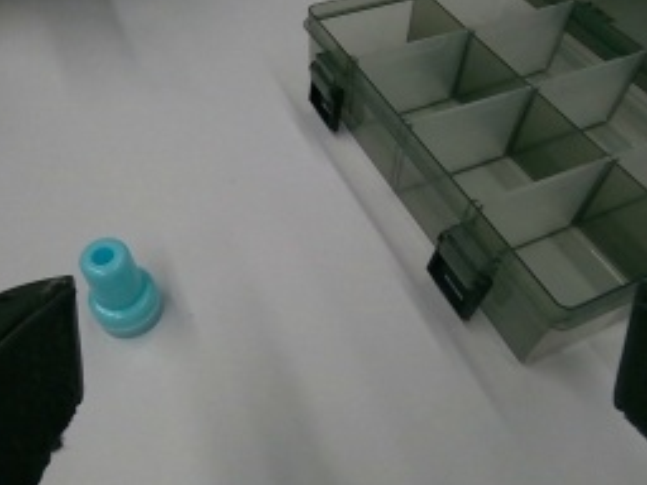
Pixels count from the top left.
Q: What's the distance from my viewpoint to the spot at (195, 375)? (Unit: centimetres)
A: 20.2 cm
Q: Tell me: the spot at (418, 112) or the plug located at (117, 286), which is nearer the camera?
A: The plug located at (117, 286)
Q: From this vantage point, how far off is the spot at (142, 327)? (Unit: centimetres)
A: 20.6 cm
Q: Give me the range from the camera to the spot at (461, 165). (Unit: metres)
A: 0.262 m
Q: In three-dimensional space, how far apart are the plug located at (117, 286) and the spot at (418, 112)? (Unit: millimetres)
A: 180 mm
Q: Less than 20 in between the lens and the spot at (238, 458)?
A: Yep
